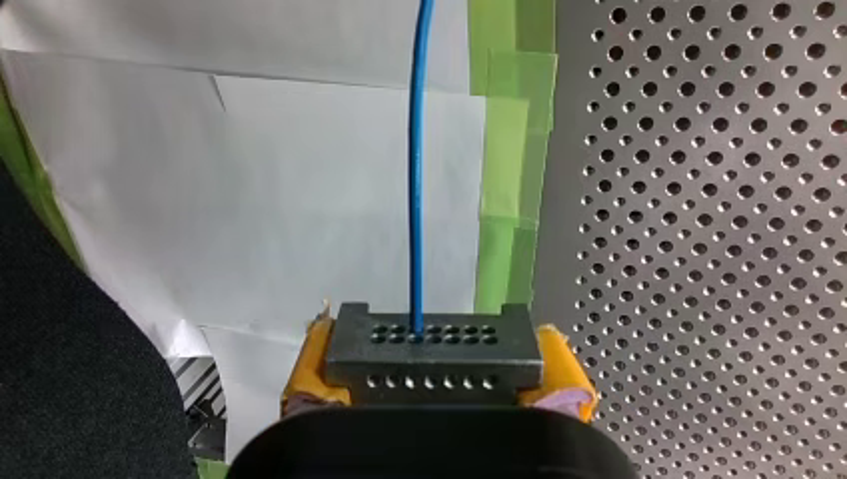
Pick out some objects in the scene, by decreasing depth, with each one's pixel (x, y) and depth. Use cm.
- white paper sheet: [254, 370], 59.5 cm
- green tape: [16, 150], 50.6 cm
- white paper sheet: [192, 200], 49.2 cm
- green tape: [496, 236], 41.8 cm
- green tape: [524, 244], 41.5 cm
- white paper sheet: [326, 40], 38.8 cm
- perforated metal plate: [694, 244], 38.3 cm
- green tape: [536, 144], 37.9 cm
- green tape: [506, 122], 37.7 cm
- green tape: [530, 76], 35.9 cm

